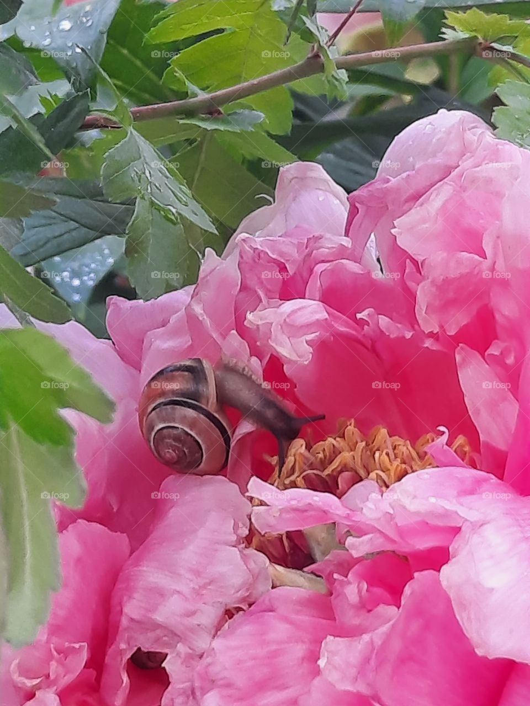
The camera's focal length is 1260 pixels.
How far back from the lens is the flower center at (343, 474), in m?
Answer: approx. 0.257 metres
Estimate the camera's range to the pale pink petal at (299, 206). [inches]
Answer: approx. 11.1 inches
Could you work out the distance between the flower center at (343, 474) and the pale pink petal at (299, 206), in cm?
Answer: approx. 6.3 centimetres
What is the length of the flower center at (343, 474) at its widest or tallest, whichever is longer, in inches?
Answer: approx. 1.9 inches
